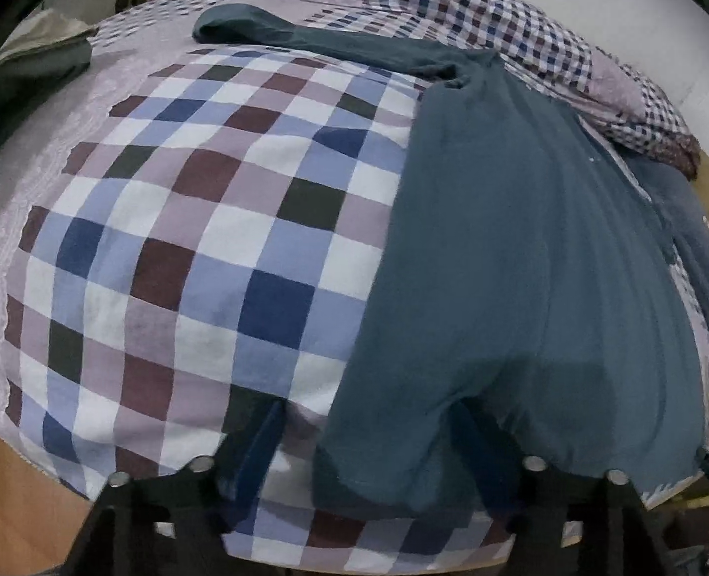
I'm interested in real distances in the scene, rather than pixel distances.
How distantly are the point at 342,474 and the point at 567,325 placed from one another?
136 mm

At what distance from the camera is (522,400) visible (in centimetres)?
11.2

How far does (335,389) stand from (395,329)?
0.03 meters

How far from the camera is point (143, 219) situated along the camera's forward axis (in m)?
0.10

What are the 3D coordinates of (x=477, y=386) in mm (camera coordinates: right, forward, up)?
(48, 108, -38)

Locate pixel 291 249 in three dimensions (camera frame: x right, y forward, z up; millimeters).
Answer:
(-23, 110, 14)

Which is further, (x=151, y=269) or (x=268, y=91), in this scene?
(x=268, y=91)

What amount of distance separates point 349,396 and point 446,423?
3.9 centimetres

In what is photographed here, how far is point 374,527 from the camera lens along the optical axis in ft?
0.31

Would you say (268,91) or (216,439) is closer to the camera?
(216,439)

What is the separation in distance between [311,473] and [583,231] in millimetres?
229

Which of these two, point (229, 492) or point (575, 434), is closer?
point (229, 492)

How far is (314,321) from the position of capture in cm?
10.4

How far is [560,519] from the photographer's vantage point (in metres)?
0.04

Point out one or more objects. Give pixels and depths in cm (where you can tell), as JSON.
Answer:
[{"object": "rumpled checked quilt", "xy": [546, 53]}, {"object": "checked sheet", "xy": [188, 237], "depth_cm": 10.0}, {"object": "teal long-sleeved shirt", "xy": [511, 257]}]

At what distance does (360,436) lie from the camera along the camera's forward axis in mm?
93

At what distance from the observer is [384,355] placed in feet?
0.34

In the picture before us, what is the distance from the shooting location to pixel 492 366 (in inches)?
4.38
